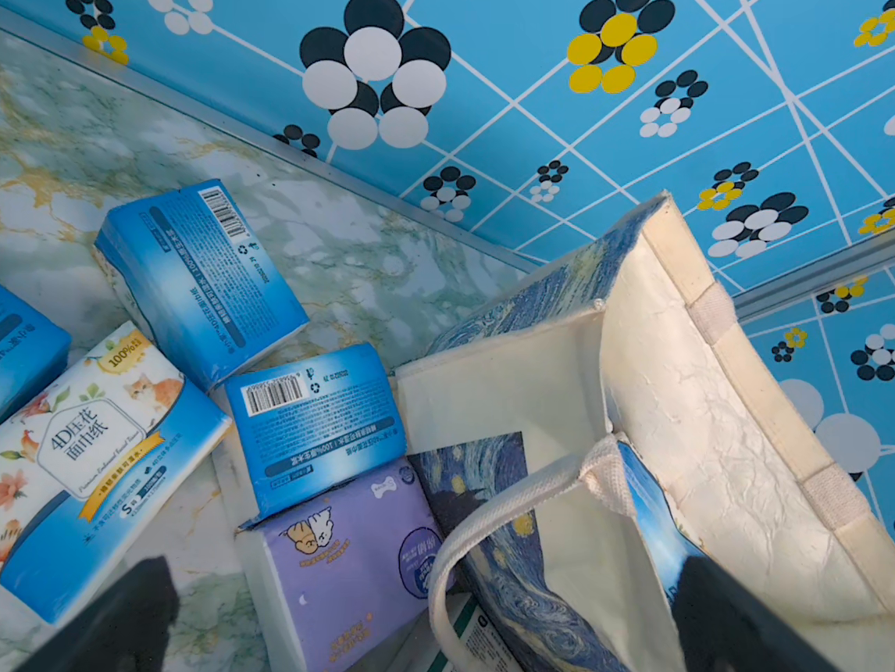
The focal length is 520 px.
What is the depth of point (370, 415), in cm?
41.5
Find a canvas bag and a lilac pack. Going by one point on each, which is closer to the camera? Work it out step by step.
Canvas bag: at (632, 358), depth ≈ 43.1 cm
Lilac pack: at (335, 559), depth ≈ 36.2 cm
Depths: 36.2 < 43.1
Closer: lilac pack
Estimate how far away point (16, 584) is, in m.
0.26
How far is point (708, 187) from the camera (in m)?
0.69
